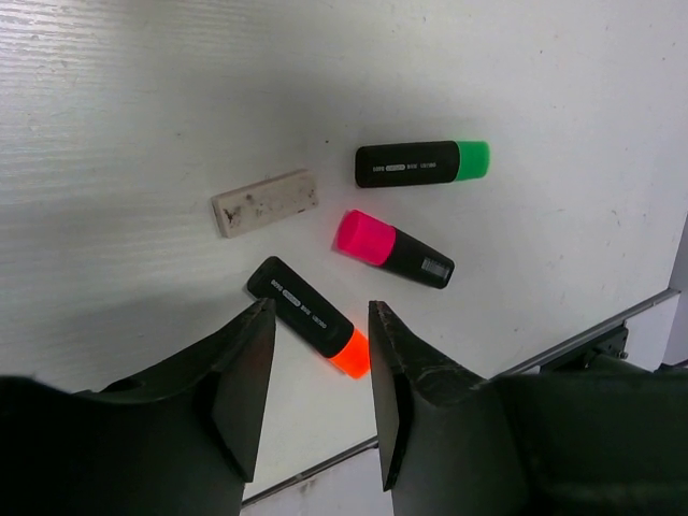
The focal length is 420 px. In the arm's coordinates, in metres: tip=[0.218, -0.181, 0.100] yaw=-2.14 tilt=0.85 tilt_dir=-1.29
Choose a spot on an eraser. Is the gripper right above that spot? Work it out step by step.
Eraser: at (266, 202)
Going straight down, the gripper lands at: (224, 255)
Gap right in the picture ≈ 0.020 m
Gap up in the picture ≈ 0.027 m
Picture right, in the arm's axes = (cos(yaw), sin(yaw)) = (cos(-2.14), sin(-2.14)) = (-0.539, -0.842)
Picture up, in the arm's axes = (-sin(yaw), cos(yaw)) = (0.842, -0.539)
Move = gap right * picture right + gap up * picture up = 0.020 * (-0.539, -0.842) + 0.027 * (0.842, -0.539) = (0.012, -0.031) m
Goal = tip + move = (0.218, -0.181) + (0.012, -0.031) = (0.230, -0.212) m
Length of the move = sqrt(0.012^2 + (-0.031)^2) = 0.033 m
Lined up (within 0.02 m)? 0.033 >= 0.02, so no
